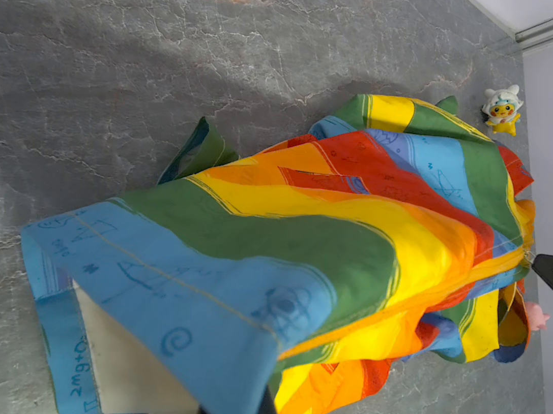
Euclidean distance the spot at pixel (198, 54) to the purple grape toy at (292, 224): not in the image
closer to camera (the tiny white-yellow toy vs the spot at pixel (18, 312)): the spot at pixel (18, 312)
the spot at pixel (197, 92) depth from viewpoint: 27 cm
